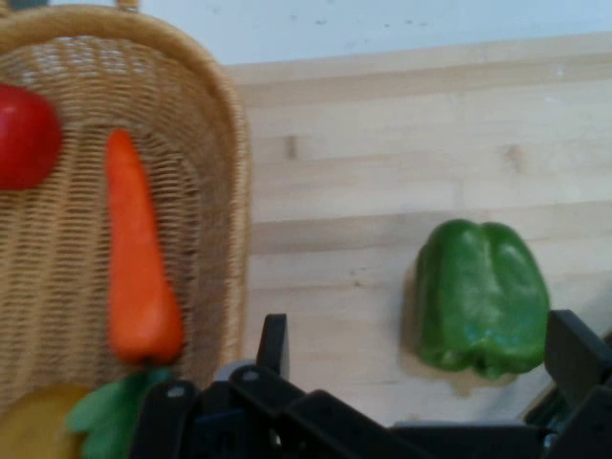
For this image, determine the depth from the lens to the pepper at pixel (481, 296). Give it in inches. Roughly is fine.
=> about 12 in
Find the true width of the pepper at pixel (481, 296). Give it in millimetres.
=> about 72 mm
